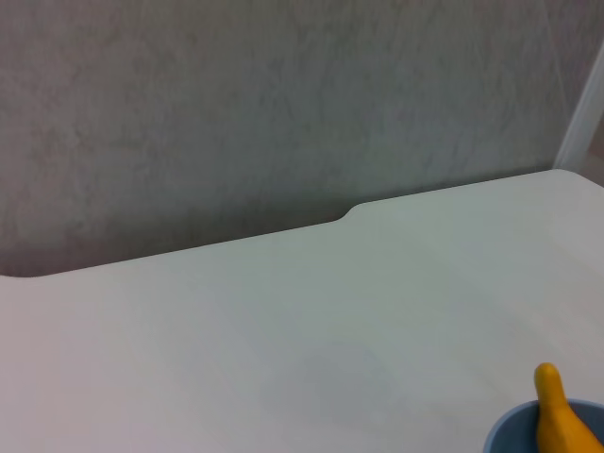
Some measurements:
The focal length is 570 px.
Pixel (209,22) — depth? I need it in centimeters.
48.9cm from the camera.
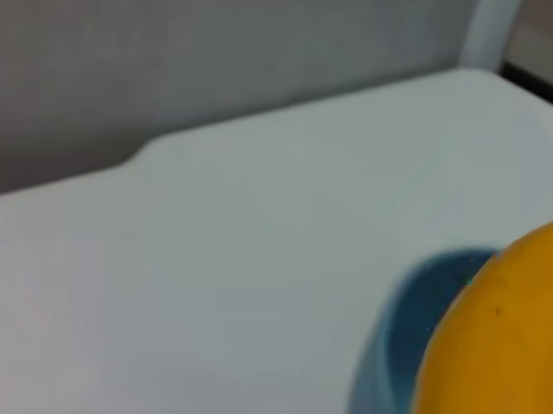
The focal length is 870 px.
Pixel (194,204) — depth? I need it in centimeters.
59.7cm from the camera.
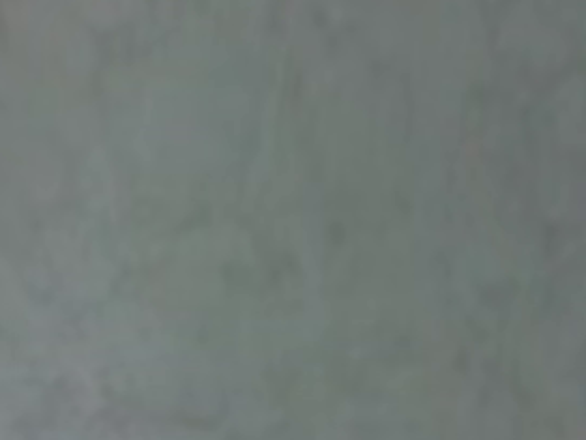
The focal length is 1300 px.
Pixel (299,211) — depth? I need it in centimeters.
57.9cm from the camera.
